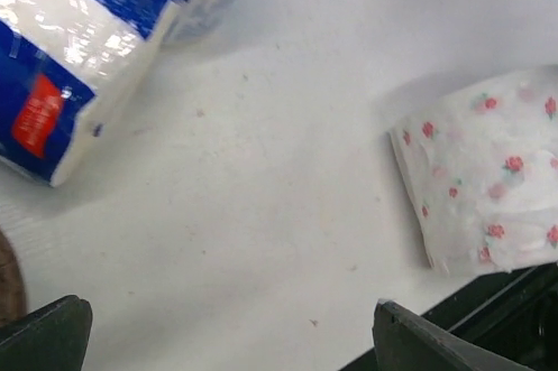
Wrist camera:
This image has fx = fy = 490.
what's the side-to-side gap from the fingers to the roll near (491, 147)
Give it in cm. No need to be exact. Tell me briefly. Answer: In the left-right direction, the roll near (491, 147) is displaced from the claw by 15cm right.
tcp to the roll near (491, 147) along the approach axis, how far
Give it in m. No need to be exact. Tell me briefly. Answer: The approach depth from the fingertips to the roll near (491, 147) is about 0.15m.
